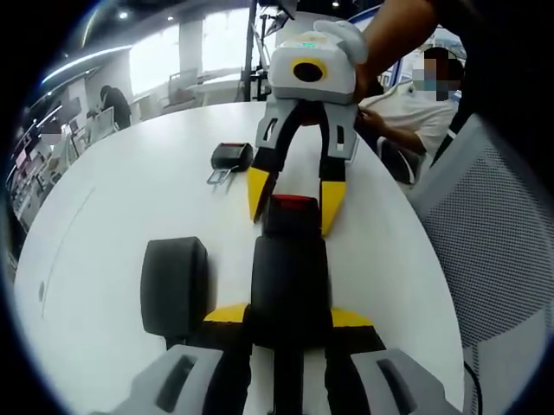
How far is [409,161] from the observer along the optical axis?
2.433ft

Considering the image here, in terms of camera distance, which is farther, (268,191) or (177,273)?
(268,191)

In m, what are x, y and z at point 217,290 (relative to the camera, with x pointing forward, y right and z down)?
(0.130, -0.052, 0.052)

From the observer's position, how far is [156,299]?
93 mm

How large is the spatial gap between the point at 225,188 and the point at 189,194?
0.153 feet

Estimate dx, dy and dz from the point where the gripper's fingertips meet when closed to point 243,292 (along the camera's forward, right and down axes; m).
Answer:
(0.016, -0.035, -0.006)

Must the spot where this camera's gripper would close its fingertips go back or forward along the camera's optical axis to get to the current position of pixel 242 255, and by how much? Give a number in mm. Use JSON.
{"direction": "forward", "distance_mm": 37}

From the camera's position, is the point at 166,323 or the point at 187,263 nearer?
the point at 166,323

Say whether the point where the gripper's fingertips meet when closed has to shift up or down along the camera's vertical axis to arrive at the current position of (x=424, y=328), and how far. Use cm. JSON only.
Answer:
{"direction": "down", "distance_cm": 3.5}

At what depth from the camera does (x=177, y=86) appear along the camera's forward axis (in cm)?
182.1

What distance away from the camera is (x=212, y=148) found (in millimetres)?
282

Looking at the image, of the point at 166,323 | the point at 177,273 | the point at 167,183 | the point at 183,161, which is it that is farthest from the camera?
the point at 183,161

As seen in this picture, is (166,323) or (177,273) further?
(177,273)

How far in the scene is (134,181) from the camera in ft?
0.720

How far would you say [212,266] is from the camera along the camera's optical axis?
14.3 cm

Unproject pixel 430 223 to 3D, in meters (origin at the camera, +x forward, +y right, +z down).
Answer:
(0.188, 0.194, 0.000)

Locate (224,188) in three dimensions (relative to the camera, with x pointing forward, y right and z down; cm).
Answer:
(21.0, -7.2, -4.2)

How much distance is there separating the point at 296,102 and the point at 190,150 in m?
0.218

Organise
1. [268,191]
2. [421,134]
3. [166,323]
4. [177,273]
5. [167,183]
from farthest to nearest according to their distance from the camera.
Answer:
[421,134] → [167,183] → [268,191] → [177,273] → [166,323]

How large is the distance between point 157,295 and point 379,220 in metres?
0.222

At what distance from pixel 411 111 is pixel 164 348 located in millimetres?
1004

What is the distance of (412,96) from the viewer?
1.745ft

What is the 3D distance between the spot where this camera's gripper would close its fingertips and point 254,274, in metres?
0.035

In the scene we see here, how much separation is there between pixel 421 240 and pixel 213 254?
0.225 metres

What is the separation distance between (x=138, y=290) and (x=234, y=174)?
18.0cm

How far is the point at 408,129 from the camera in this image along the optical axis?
0.614 m

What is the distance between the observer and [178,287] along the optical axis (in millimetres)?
102
